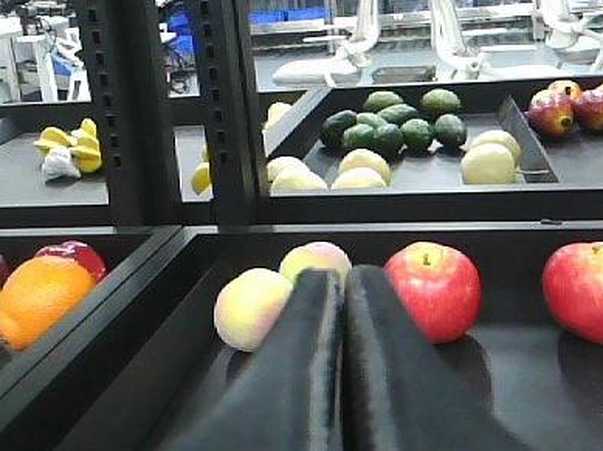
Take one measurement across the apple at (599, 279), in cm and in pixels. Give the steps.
Real size ≈ 9.0 cm
Opposite edges: (599, 242), (599, 343)
Size in pixels = 343 - 242 = 101 px
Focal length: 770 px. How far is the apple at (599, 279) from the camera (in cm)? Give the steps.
Depth = focal length × real size / size in pixels = 770 × 9.0 / 101 = 68.6 cm
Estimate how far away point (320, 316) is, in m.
0.098
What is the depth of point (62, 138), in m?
1.486
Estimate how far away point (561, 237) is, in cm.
78.9
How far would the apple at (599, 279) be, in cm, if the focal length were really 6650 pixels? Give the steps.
Depth = focal length × real size / size in pixels = 6650 × 9.0 / 101 = 592.6 cm
